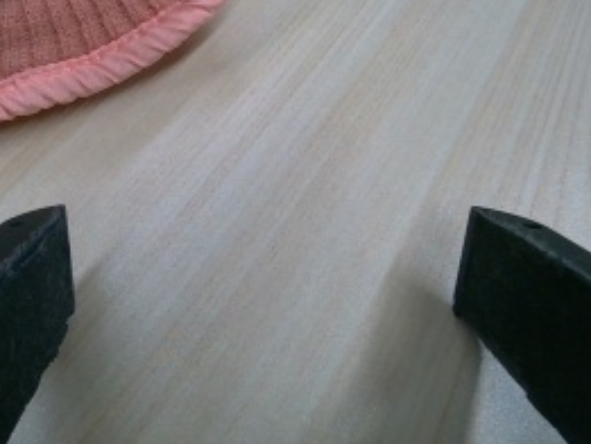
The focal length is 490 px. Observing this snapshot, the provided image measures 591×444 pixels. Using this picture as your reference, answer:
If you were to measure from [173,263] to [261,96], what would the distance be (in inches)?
2.03

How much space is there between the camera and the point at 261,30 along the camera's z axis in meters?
0.14

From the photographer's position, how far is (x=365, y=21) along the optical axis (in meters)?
0.15

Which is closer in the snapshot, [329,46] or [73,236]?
[73,236]

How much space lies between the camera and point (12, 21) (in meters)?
0.10

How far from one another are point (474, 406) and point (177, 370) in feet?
0.19

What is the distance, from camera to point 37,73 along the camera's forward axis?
0.355ft

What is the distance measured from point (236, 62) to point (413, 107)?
0.160 ft

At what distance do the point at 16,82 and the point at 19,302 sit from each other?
6.5cm

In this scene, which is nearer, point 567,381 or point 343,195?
point 567,381

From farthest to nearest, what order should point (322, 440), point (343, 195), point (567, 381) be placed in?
point (343, 195)
point (322, 440)
point (567, 381)

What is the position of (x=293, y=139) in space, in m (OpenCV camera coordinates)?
(-0.001, -0.021, 0.125)

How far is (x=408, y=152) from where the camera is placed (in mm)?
128

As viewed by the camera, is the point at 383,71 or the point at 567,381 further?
the point at 383,71

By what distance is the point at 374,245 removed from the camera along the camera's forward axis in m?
0.12

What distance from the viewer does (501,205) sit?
0.12m

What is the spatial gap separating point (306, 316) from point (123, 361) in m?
0.04

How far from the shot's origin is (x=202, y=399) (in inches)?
3.77

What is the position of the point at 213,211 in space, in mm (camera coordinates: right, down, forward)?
(-19, -2, 113)

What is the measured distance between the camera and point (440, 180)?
0.413ft

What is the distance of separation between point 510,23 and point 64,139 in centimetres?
13.2

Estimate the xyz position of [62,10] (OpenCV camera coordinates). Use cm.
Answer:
(-5.4, -4.9, 10.5)

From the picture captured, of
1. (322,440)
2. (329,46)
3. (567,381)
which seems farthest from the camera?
(329,46)
